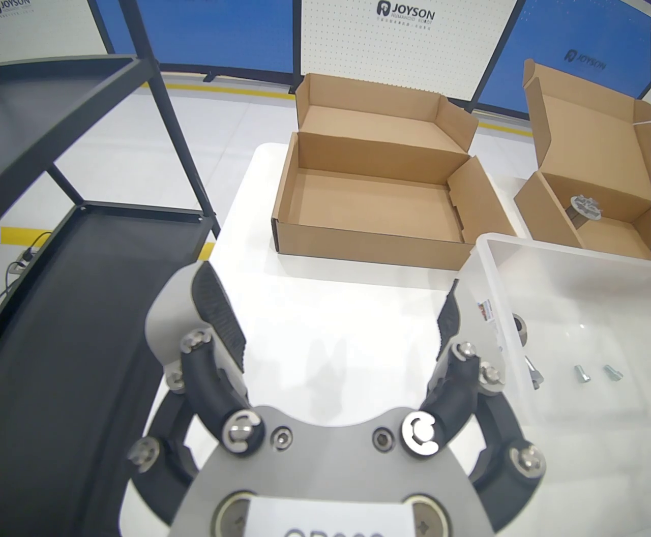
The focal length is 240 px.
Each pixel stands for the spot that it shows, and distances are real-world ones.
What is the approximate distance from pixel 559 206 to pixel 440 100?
1.075ft

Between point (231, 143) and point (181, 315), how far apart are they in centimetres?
158.6

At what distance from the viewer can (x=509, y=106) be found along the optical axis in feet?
5.852

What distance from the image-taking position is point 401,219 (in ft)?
1.329

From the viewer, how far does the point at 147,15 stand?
1389 mm

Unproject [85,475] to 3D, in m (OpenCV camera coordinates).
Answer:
(-0.318, 0.278, 0.291)

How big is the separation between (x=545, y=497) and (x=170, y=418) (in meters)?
0.357

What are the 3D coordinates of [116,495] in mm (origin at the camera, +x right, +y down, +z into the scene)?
(-267, 295, 285)

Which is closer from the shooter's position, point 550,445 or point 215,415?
point 215,415

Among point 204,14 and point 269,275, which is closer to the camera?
point 269,275

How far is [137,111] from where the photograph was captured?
1.525 m

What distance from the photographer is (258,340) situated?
272mm

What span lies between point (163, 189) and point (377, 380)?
1.339 metres

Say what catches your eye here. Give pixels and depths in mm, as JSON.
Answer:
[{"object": "tray", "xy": [560, 316], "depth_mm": 333}]

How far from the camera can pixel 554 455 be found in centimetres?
23.4

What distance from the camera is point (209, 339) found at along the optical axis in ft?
0.271

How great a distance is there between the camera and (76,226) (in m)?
0.585

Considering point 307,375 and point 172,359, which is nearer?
point 172,359
